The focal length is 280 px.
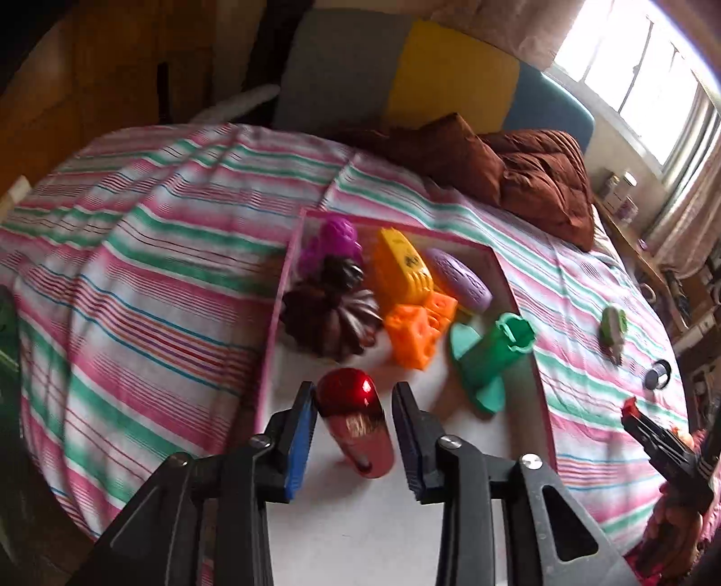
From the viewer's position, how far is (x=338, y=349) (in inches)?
6.09

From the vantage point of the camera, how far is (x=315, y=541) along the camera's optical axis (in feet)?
0.38

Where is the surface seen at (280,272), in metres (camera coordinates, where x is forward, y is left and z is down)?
(0.219, 0.060, -0.035)

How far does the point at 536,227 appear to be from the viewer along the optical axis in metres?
0.39

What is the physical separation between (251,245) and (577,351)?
374mm

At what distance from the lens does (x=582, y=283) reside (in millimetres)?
342

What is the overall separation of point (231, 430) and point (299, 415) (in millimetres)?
77

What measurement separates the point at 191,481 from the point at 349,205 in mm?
283

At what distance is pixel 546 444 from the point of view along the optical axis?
145 mm

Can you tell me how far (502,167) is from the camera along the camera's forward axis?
361 millimetres

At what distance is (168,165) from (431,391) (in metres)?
0.42

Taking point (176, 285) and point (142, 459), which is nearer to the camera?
point (142, 459)

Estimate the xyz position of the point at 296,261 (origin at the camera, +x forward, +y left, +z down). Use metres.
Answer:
(0.211, 0.045, -0.042)

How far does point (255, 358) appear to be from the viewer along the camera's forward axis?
6.67 inches

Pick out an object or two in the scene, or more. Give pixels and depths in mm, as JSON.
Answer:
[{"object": "shiny red capsule", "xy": [356, 424], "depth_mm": 101}, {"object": "dark fluted mould", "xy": [331, 320], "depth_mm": 156}, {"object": "pink-rimmed tray", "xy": [421, 421], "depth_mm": 89}]

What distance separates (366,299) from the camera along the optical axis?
0.17 meters

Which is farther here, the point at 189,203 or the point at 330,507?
the point at 189,203

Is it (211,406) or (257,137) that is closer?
(211,406)
